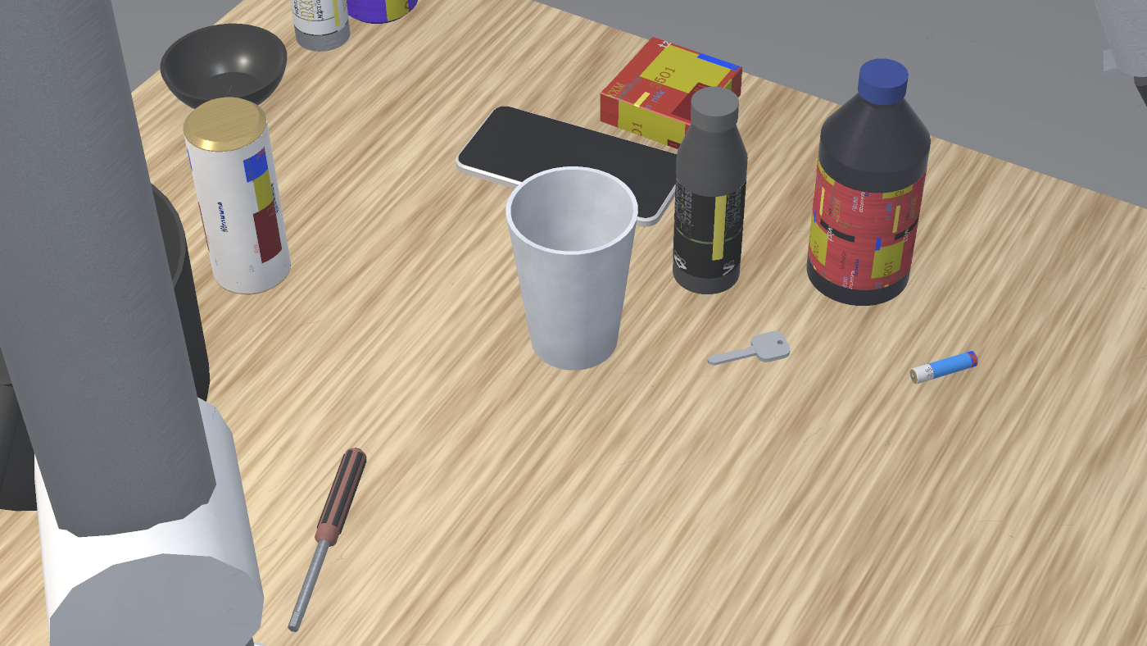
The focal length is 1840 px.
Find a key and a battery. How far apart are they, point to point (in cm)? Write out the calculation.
Key: pixel (759, 348), depth ≈ 120.0 cm
Battery: pixel (944, 367), depth ≈ 117.8 cm
Offset in the image plane ≈ 11.7 cm
Depth offset = 120.0 - 117.8 = 2.2 cm
Straight-line distance = √(offset in the image plane² + depth offset²) = √(11.7² + 2.2²) = 11.9 cm
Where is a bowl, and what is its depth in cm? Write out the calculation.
Pixel: (224, 64)
Edges: (160, 68), (286, 62)
Apparent size = √((286 - 160)² + (68 - 62)²) = 126 px
Actual size ≈ 9.4 cm
Distance from the camera = focal length × actual size / apparent size = 1840 × 9.4 / 126 = 137.3 cm
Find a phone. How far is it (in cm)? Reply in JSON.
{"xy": [562, 143], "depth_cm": 134.2}
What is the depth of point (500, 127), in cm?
135.6
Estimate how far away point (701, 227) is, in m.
1.20
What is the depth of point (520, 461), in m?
1.14
